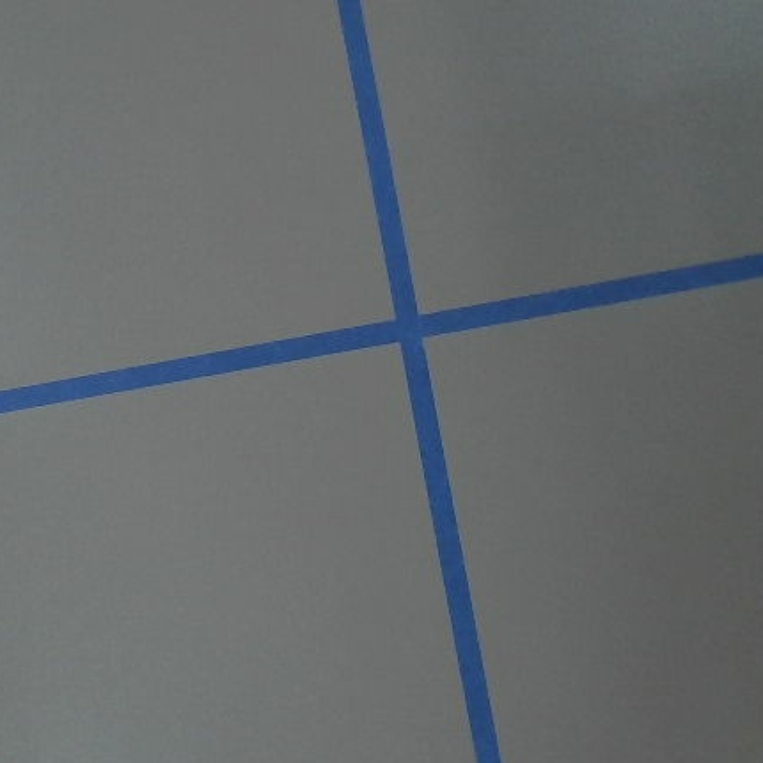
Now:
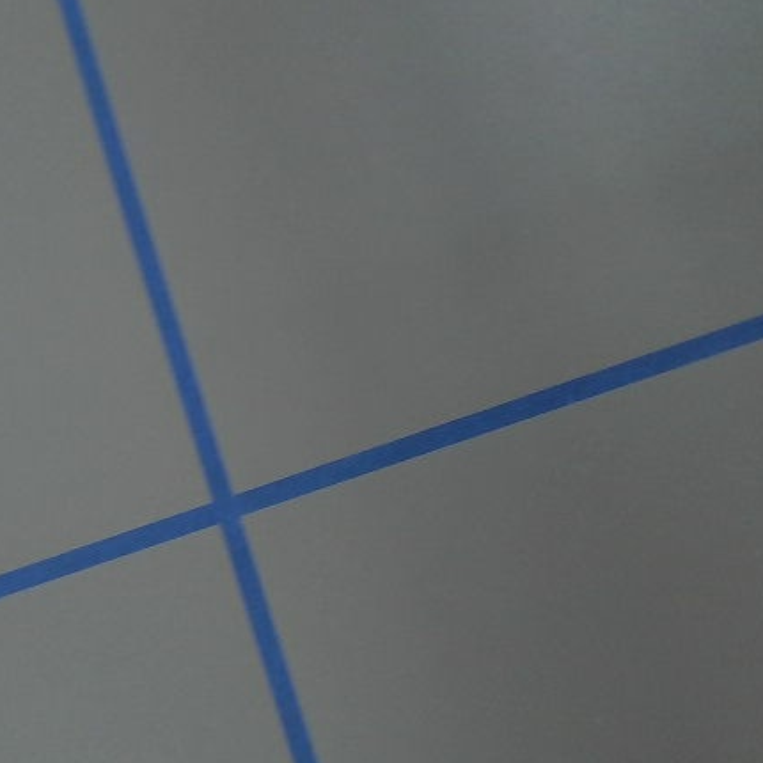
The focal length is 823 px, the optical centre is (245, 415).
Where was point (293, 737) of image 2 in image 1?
[444, 564]
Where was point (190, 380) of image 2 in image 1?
[392, 191]
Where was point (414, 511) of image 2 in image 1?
[605, 358]
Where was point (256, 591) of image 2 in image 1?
[427, 415]
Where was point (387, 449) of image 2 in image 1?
[587, 291]
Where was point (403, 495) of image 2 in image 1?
[597, 340]
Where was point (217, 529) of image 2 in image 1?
[397, 347]
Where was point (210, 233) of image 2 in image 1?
[435, 40]
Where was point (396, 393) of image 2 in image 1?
[606, 234]
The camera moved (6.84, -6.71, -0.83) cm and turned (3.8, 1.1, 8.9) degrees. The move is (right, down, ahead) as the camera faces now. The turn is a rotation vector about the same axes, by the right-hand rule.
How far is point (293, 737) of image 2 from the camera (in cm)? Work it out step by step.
In image 1: (444, 564)
Lens distortion: small
Without the rotation = (444, 564) rotated by (-3.8, -1.1, -8.9) degrees = (455, 588)
Parallax in x = 455 − 293 = 162 px
Pixels from centre = 455 − 245 = 210 px
Depth = (focal length × move right − pixels from centre × move ahead) ÷ parallax = (823 × 6.84 − 210 × (-0.83)) ÷ 162 = (5629.32 − (-174.3)) ÷ 162 = 5803.62 ÷ 162 = 35.8 cm
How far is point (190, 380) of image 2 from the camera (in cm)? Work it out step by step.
In image 1: (392, 191)
Lens distortion: small
Without the rotation = (392, 191) rotated by (-3.8, -1.1, -8.9) degrees = (342, 231)
Parallax in x = 342 − 190 = 152 px
Pixels from centre = 342 − 245 = 97 px
Depth = (focal length × move right − pixels from centre × move ahead) ÷ parallax = (823 × 6.84 − 97 × (-0.83)) ÷ 152 = (5629.32 − (-80.51)) ÷ 152 = 5709.83 ÷ 152 = 37.6 cm
